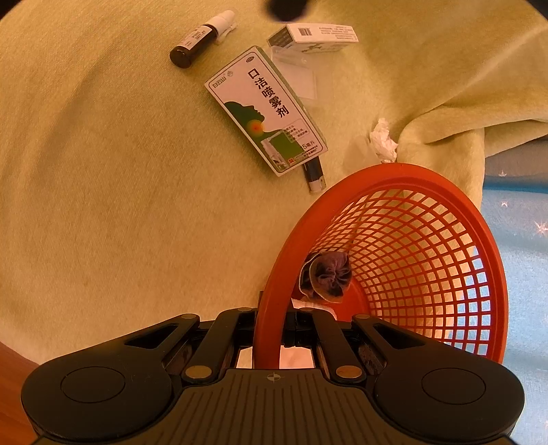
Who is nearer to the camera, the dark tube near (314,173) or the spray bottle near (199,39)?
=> the spray bottle
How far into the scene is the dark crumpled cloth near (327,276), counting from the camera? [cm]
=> about 23.1cm
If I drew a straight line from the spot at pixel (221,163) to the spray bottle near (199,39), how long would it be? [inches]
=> about 4.9in
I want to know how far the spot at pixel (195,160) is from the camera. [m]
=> about 0.211m
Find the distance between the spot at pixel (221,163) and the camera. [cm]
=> about 22.5cm
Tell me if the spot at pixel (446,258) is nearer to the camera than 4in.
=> no
